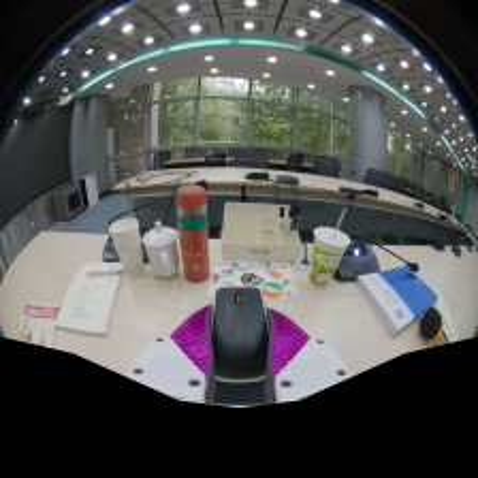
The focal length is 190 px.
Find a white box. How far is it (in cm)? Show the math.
Pixel: (259, 231)
Endpoints: (222, 232), (297, 232)
Apparent size = 297 − 222 = 75 px
Physical size ≈ 22.1 cm
Depth = focal length × physical size / apparent size = 190 × 22.1 / 75 = 56.0 cm
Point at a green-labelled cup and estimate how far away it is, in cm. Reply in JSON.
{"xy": [327, 255], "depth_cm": 37.7}
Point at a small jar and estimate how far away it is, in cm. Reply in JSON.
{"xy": [163, 252], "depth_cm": 38.7}
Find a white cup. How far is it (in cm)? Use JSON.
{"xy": [126, 240], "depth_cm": 38.3}
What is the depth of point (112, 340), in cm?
26.0
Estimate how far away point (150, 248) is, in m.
0.388
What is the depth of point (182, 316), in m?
0.346
